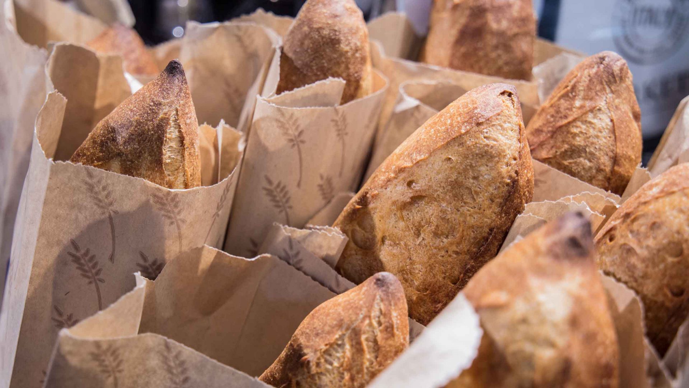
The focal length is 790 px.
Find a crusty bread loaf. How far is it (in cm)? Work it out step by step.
Position in the image: (441, 199)
Edge pixels: (359, 282), (516, 96)
Span in pixels = √((516 - 359)² + (282 - 96)²) = 243 px
Physical span ≈ 13.0 cm
Depth = focal length · physical span / span in pixels = 790 · 13.0 / 243 = 42.3 cm
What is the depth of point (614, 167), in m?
0.48
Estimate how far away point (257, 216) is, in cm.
49.9
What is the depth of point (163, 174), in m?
0.43
